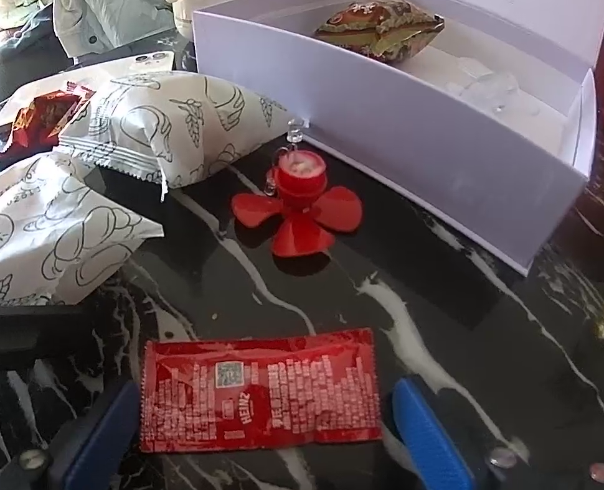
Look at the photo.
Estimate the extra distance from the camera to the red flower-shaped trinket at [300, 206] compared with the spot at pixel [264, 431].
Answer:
48 millimeters
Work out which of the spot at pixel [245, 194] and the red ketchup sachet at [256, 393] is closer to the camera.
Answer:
The red ketchup sachet at [256, 393]
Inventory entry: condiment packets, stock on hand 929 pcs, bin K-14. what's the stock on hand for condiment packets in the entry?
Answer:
929 pcs
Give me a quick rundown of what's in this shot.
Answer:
A gripper is over a black marbled surface holding a red Heinz packet, a red propeller-shaped item, white patterned packages and an open pale box with a snack wrapper inside.
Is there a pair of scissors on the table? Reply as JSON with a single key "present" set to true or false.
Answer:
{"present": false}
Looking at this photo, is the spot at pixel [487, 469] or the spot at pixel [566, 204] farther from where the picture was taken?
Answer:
The spot at pixel [566, 204]
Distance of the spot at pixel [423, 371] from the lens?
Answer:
127 millimeters
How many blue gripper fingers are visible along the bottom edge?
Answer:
two
